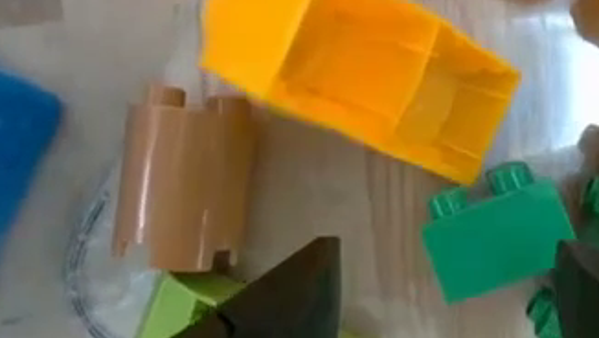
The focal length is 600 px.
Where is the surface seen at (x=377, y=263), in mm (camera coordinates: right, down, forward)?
(23, 27, 172)

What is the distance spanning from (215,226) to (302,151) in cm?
3.7

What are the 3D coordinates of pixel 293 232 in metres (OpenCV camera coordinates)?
(-0.001, 0.019, 0.177)

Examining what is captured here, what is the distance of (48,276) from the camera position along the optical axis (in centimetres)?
19.8

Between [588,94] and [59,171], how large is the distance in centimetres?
15.9

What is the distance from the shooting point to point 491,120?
5.62 inches

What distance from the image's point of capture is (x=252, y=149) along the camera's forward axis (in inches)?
6.81

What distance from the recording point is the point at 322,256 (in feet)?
0.315

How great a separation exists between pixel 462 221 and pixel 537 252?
1.8cm

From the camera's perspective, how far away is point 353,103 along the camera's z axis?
13.3 cm

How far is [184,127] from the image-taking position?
0.155 metres

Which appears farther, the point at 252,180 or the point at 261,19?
the point at 252,180

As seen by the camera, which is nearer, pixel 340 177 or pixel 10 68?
pixel 340 177

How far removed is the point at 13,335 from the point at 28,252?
27mm

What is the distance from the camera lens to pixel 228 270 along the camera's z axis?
7.02 inches

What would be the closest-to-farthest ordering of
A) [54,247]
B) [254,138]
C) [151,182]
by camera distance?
[151,182], [254,138], [54,247]

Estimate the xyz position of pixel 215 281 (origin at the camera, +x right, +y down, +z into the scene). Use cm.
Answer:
(-2.2, 3.1, 16.7)

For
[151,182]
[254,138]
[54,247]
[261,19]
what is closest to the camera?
[261,19]

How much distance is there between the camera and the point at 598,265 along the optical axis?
0.086 m

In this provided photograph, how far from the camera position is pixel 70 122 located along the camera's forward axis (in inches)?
7.67

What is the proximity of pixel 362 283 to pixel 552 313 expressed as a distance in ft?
0.179

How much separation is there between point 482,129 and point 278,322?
0.090 metres

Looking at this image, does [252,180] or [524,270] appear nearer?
[524,270]
